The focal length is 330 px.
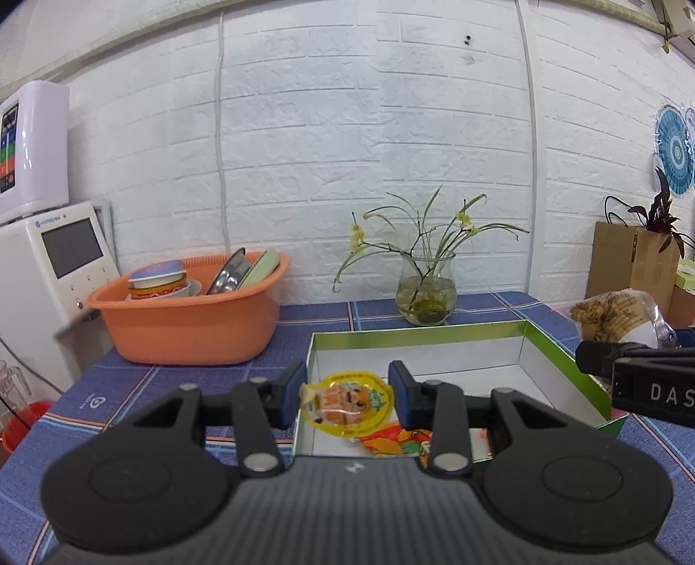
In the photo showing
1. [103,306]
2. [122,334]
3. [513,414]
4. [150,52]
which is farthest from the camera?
[150,52]

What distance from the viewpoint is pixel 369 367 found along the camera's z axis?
386mm

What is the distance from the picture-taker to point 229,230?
0.60 metres

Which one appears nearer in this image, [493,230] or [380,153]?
[380,153]

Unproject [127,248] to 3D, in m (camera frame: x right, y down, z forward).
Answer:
(-0.521, -0.092, 0.590)

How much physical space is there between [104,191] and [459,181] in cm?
78.2

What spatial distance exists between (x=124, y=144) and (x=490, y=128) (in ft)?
2.58

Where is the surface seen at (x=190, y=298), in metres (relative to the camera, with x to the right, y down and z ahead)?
(-0.205, 0.011, 0.358)

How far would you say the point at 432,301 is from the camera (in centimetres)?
53.9

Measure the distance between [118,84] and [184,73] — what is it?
184mm

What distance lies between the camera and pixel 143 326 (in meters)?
0.38

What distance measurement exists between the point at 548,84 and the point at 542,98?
0.174 feet

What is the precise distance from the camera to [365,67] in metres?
0.52

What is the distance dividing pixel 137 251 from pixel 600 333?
2.561 ft

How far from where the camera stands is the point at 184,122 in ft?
1.71

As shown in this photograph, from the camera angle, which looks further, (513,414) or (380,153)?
(380,153)

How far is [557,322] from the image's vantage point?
0.52 metres

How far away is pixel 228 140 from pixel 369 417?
60.0cm

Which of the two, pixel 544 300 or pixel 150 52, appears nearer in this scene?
pixel 150 52

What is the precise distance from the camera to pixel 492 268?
0.67 meters

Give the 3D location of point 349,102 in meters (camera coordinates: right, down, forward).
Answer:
(-0.019, -0.356, 0.544)

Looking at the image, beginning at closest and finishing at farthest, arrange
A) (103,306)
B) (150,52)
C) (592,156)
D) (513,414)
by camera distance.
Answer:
(513,414) < (103,306) < (150,52) < (592,156)

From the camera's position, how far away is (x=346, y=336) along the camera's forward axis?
1.225 ft
